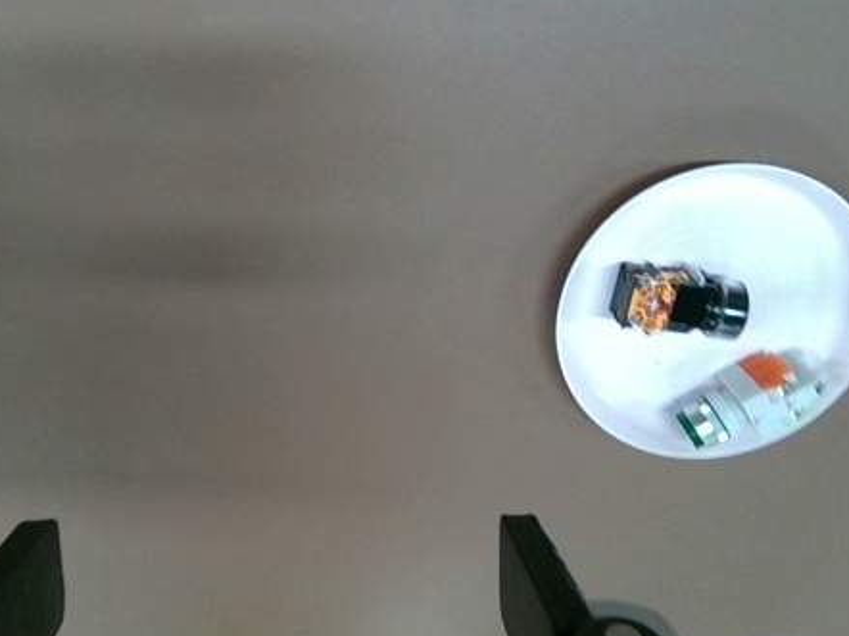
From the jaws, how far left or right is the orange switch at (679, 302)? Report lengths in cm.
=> 20.7 cm right.
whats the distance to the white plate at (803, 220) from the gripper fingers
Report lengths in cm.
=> 38.6 cm.
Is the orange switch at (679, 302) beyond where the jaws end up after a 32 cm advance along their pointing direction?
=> No.
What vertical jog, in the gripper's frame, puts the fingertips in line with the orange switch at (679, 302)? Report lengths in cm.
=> 0.7 cm up.
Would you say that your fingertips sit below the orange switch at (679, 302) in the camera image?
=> Yes.
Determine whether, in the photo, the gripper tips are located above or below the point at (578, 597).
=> Above.
